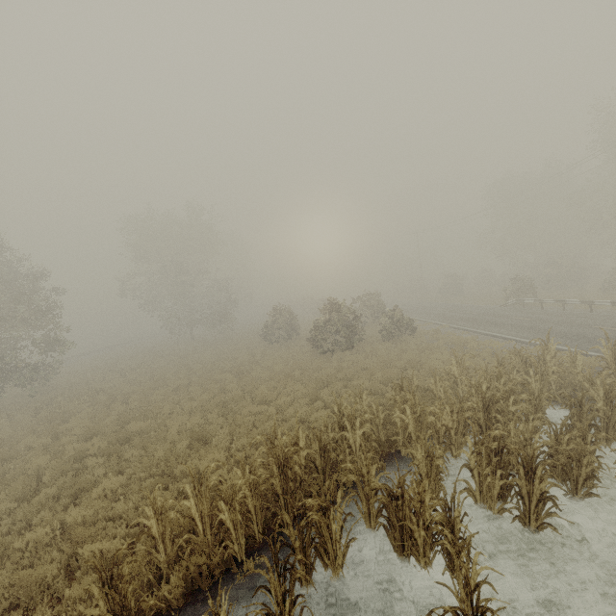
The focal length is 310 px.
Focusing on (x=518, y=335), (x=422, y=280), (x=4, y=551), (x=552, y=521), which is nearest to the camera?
(x=552, y=521)

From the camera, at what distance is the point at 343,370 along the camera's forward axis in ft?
52.9

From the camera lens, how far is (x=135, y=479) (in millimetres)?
9219

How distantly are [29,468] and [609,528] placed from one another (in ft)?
55.6

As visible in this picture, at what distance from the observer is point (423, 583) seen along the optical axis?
16.9 ft

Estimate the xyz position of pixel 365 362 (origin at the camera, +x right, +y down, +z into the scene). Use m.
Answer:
(3.11, 2.95, 16.72)

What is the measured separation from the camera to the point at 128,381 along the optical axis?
854 inches

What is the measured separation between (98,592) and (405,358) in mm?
14589

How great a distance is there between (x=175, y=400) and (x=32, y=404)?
10514mm

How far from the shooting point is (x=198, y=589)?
17.9 ft

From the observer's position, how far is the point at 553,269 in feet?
107

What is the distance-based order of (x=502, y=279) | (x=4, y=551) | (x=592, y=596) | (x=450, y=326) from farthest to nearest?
(x=502, y=279) → (x=450, y=326) → (x=4, y=551) → (x=592, y=596)

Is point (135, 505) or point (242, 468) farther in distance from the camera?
point (135, 505)

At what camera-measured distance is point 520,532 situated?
19.3 ft

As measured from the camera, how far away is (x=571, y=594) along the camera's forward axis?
15.7 feet

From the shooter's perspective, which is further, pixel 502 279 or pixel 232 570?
pixel 502 279

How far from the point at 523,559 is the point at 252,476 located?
5.08m
